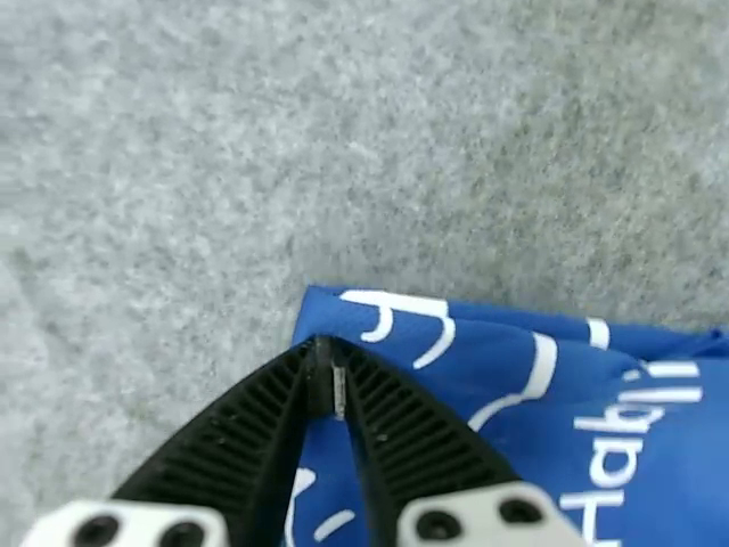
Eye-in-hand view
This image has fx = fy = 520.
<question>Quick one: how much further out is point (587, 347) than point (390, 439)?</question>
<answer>1.5 inches</answer>
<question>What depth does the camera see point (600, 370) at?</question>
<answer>5.1 inches</answer>
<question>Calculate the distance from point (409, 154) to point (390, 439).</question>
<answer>2.8 inches</answer>
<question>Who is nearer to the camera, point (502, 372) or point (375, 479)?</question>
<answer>point (375, 479)</answer>
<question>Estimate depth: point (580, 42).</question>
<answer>5.1 inches</answer>
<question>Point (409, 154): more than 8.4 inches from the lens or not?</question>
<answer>no</answer>
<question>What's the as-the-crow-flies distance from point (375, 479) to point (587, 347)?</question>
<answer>2.8 inches</answer>
